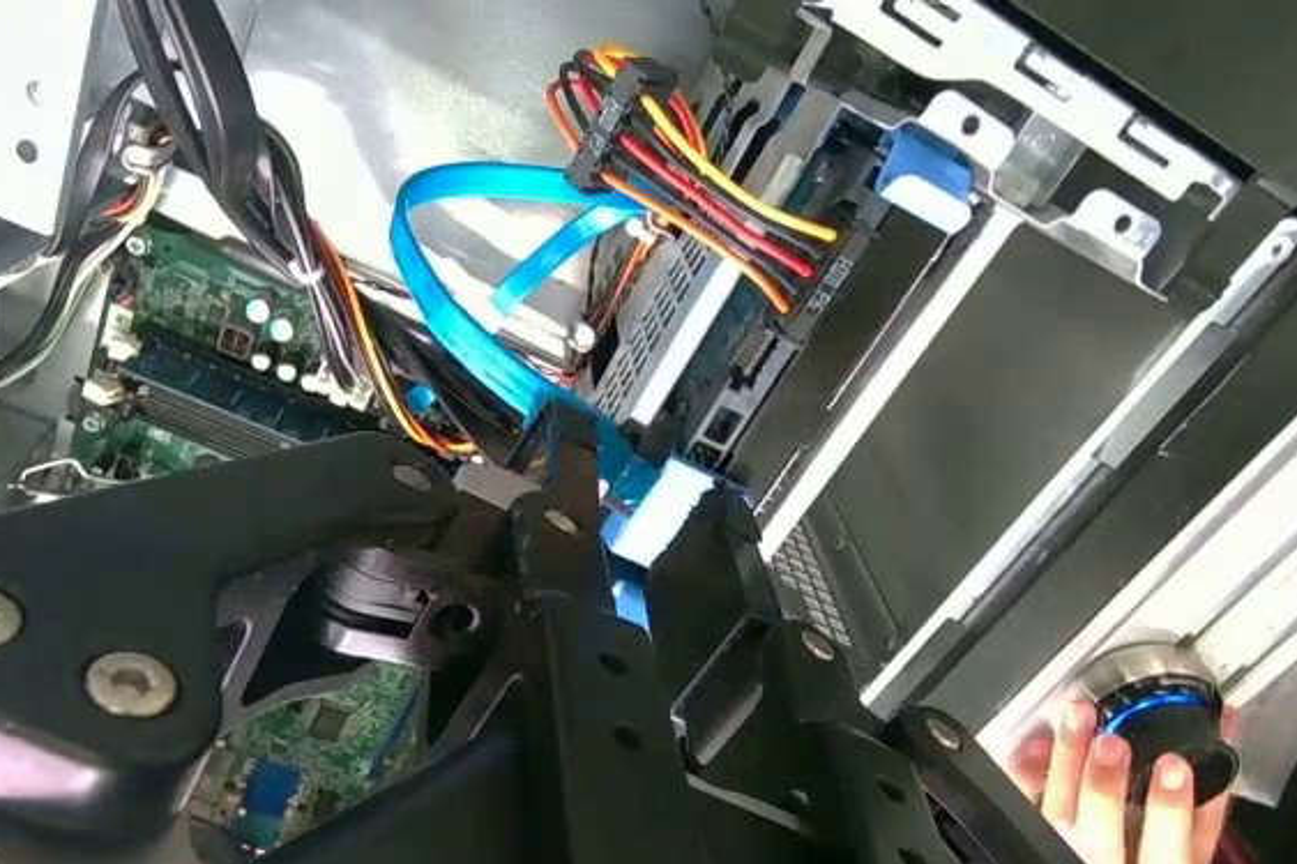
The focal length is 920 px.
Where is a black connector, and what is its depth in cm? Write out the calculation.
Position in the image: (641, 74)
Edges: (569, 182), (659, 62)
Span in pixels = √((659 − 569)² + (182 − 62)²) = 150 px
Physical span ≈ 2.6 cm
Distance = focal length × physical span / span in pixels = 920 × 2.6 / 150 = 15.9 cm
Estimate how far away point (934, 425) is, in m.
0.275
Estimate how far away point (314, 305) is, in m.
0.259
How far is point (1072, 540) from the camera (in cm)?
18.6
